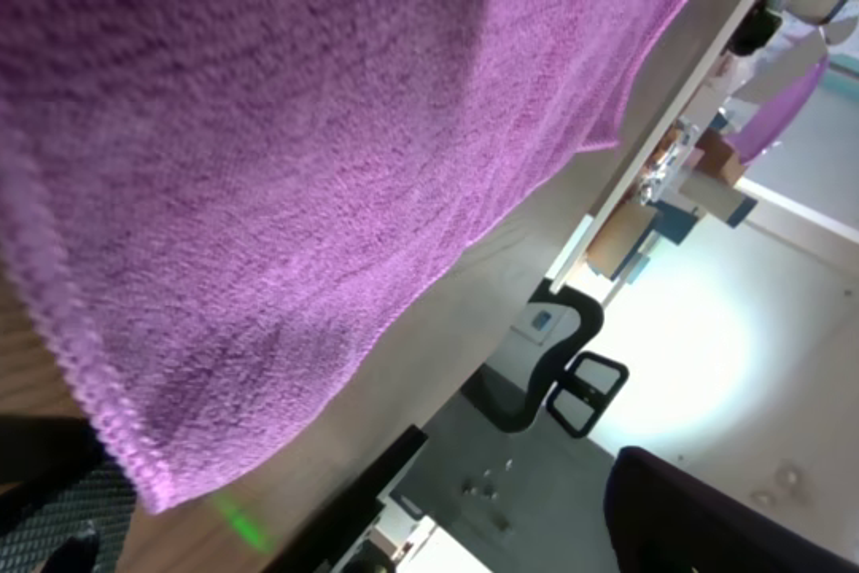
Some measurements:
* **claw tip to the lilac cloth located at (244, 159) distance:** 5.8 centimeters
